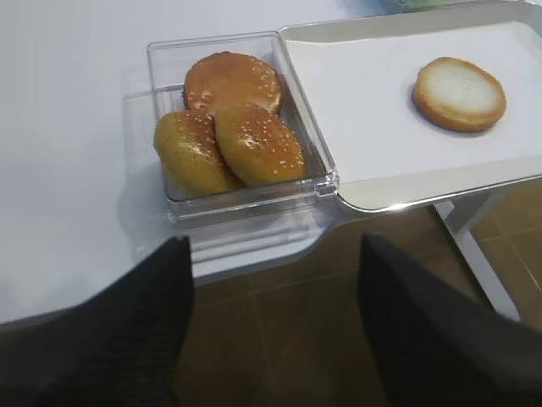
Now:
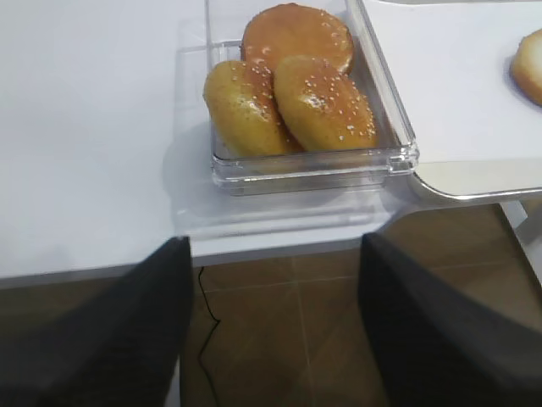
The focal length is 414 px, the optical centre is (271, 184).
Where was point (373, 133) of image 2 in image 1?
[302, 164]
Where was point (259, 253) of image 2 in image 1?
[215, 276]
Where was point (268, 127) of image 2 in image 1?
[213, 169]
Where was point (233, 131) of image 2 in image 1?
[183, 175]
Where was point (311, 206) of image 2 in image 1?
[256, 230]
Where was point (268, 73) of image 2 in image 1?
[210, 120]
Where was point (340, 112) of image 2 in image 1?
[273, 150]
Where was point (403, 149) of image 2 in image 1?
[327, 176]
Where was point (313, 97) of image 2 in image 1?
[250, 140]
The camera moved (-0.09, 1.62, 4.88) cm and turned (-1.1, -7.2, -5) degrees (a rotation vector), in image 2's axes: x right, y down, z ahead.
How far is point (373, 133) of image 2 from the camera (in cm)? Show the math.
Match in image 1: (302, 164)
Lens distortion: small
With the camera's turn undone = (302, 164) rotated by (1.1, 7.2, 5) degrees = (357, 161)
Disparity in y = 161 - 133 = 28 px
Pixels from centre = 161 - 184 = -23 px
Depth = (focal length * move down - pixels from centre * move ahead) / disparity = (414 * 1.62 - (-23) * 4.88) / 28 = (670.68 - (-112.24)) / 28 = 782.92 / 28 = 28.0 cm
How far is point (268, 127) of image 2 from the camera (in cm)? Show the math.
Match in image 1: (213, 169)
Lens distortion: small
With the camera's turn undone = (213, 169) rotated by (1.1, 7.2, 5) degrees = (267, 159)
Disparity in y = 159 - 127 = 32 px
Pixels from centre = 159 - 184 = -25 px
Depth = (focal length * move down - pixels from centre * move ahead) / disparity = (414 * 1.62 - (-25) * 4.88) / 32 = (670.68 - (-122)) / 32 = 792.68 / 32 = 24.8 cm
